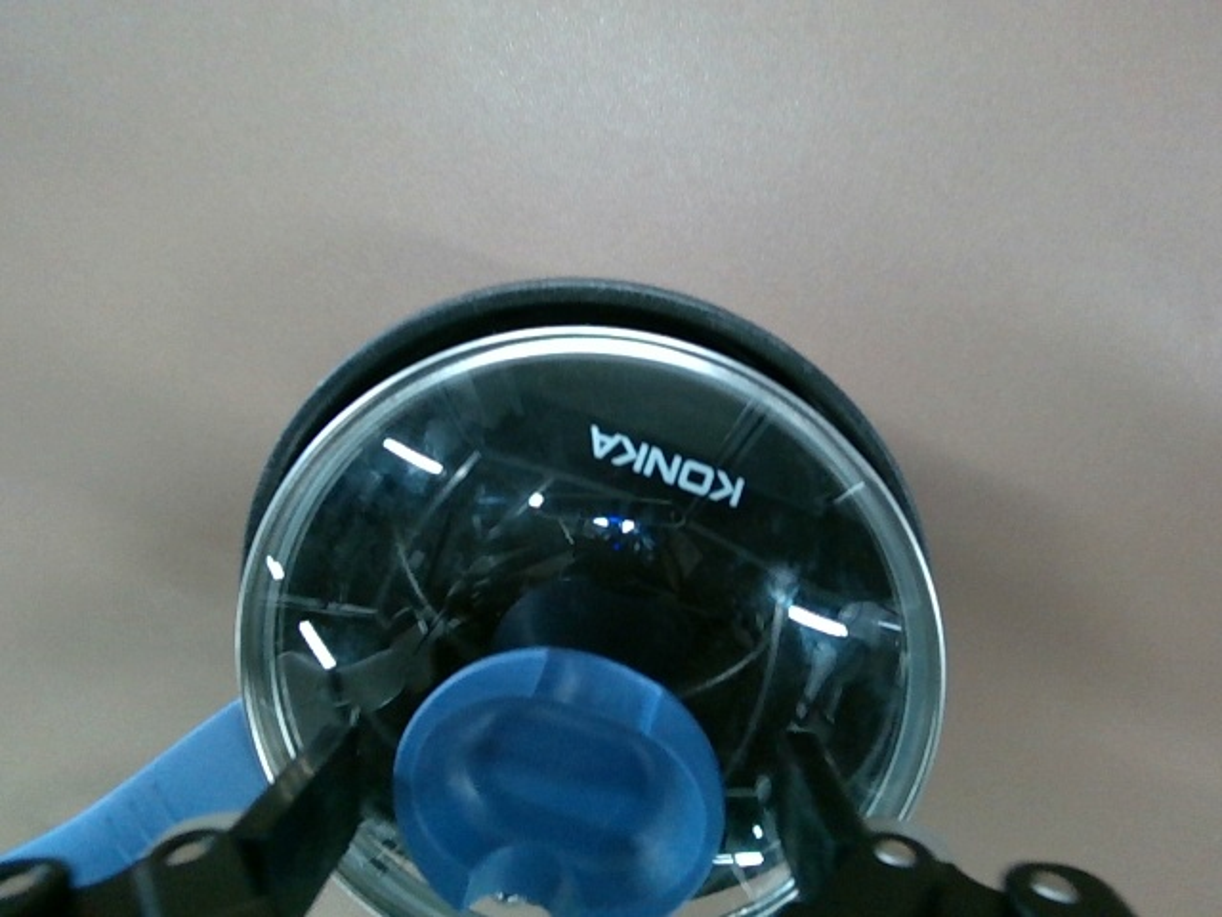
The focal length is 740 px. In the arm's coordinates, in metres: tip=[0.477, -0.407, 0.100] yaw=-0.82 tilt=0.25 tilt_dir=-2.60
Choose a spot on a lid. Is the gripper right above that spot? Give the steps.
Lid: pixel (617, 495)
Where the gripper would land: (570, 746)
Offset right in the picture ≈ 0.011 m
Offset up in the picture ≈ 0.056 m
Picture right, in the arm's axes = (cos(yaw), sin(yaw)) = (cos(-0.82), sin(-0.82)) = (0.682, -0.731)
Picture up, in the arm's axes = (-sin(yaw), cos(yaw)) = (0.731, 0.682)
Move = offset right * picture right + offset up * picture up = 0.011 * (0.682, -0.731) + 0.056 * (0.731, 0.682) = (0.048, 0.030) m
Goal = tip + move = (0.477, -0.407) + (0.048, 0.030) = (0.525, -0.377) m
Distance to move = sqrt(0.048^2 + 0.030^2) = 0.057 m
Lined up (within 0.02 m)? 0.057 >= 0.02, so no
